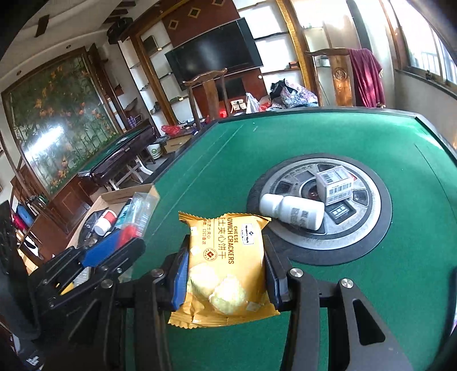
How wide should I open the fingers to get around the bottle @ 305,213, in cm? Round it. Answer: 3 centimeters
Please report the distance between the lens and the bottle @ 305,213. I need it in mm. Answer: 192 millimeters
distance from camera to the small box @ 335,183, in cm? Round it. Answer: 20 centimeters
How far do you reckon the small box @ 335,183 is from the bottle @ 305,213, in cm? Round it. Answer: 6 centimeters
